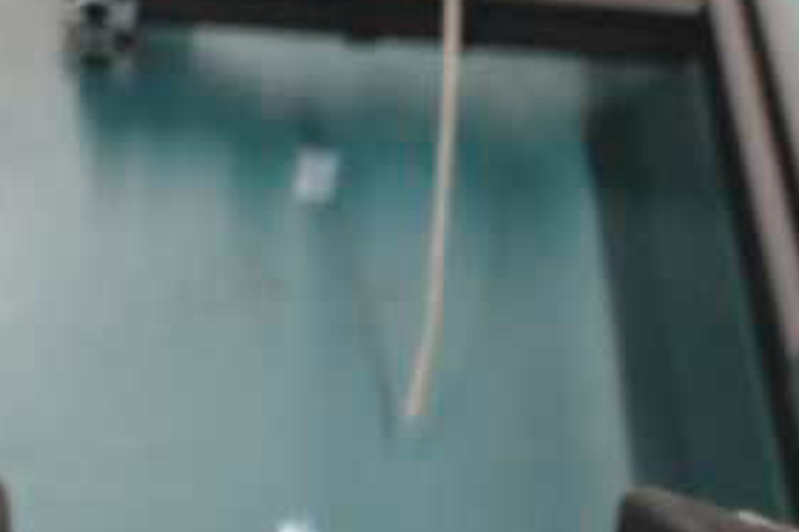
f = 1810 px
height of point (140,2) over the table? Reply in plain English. Its height is 1.6 cm.
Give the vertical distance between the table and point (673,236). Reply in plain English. Its height is 0.0 cm.
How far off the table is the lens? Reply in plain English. It's 29.4 cm up.
